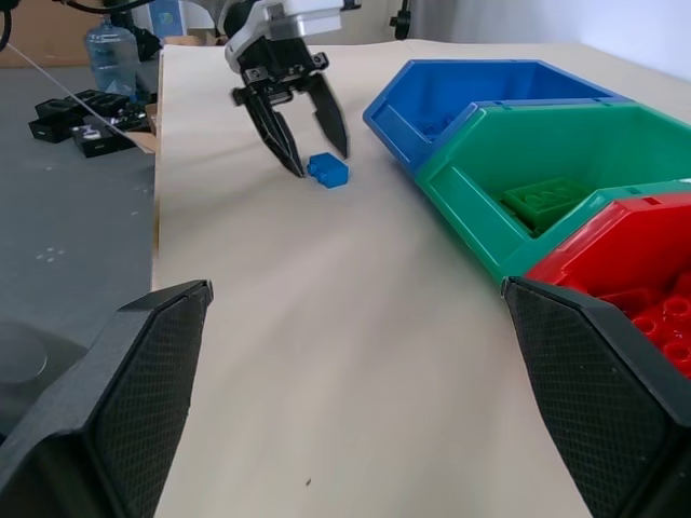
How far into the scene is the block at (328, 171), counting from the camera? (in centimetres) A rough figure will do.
34cm
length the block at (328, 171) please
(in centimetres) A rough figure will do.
4cm
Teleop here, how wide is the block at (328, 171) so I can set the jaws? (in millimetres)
26mm
